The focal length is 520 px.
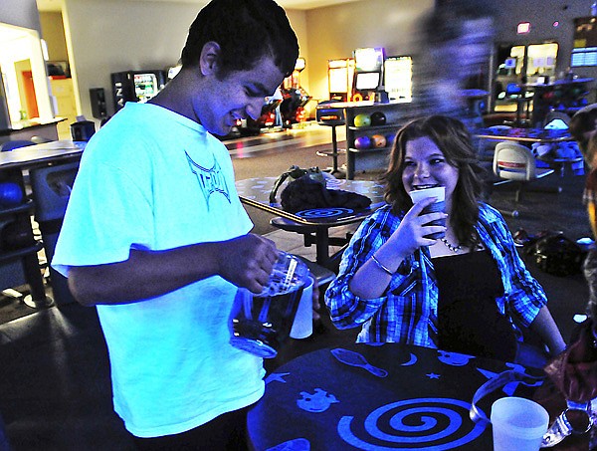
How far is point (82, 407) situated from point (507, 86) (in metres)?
9.20

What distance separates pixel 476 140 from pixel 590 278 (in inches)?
21.3

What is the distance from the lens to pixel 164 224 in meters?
0.99

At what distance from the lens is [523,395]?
3.78 feet

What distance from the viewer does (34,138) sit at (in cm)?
570

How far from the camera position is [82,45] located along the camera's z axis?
11.2 meters

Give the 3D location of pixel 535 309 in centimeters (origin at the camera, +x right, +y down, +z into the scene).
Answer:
(78, 27, 170)

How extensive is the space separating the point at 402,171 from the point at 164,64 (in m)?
12.1

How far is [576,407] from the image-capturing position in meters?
0.92

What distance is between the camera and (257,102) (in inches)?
42.3

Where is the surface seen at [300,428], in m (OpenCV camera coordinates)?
(0.01, 0.41, 1.06)

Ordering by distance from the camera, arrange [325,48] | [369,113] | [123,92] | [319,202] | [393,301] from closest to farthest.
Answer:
[393,301]
[319,202]
[369,113]
[123,92]
[325,48]

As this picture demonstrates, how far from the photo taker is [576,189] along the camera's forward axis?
22.4 ft

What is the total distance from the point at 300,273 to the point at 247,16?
502 millimetres

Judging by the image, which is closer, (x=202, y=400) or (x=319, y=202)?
(x=202, y=400)

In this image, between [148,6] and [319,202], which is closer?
[319,202]

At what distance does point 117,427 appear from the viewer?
2418 mm

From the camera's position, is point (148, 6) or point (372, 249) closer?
point (372, 249)

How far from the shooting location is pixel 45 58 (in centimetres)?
870

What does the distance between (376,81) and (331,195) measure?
30.5ft

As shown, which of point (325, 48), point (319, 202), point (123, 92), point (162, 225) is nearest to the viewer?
point (162, 225)

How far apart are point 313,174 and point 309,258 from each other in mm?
1264

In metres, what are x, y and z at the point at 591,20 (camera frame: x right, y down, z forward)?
(5.45, -3.81, 9.66)
